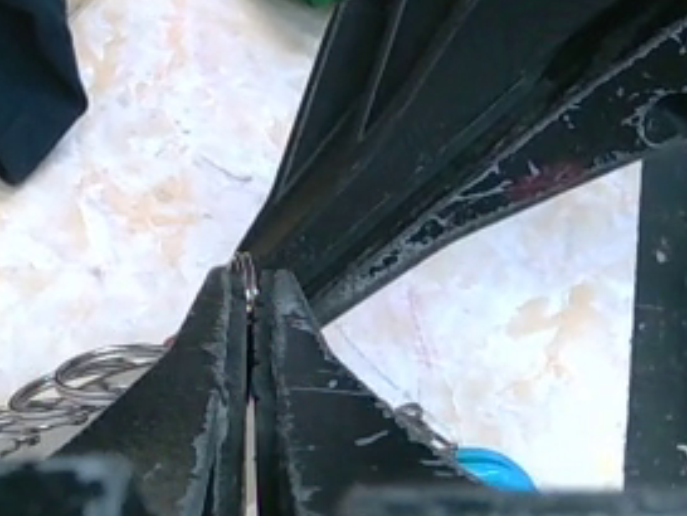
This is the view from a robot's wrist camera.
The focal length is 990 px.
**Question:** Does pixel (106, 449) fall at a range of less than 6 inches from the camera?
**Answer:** yep

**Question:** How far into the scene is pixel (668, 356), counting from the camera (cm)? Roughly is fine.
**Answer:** It's about 45 centimetres away.

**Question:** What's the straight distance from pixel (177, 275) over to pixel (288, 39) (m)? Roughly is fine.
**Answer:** It comes to 0.18 metres.

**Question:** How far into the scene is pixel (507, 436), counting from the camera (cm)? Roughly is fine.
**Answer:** 38 centimetres.

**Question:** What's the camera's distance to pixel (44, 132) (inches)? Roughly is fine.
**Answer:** Pixel (44, 132) sits about 16 inches away.

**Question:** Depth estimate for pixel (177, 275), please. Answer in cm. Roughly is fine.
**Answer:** It's about 40 centimetres away.

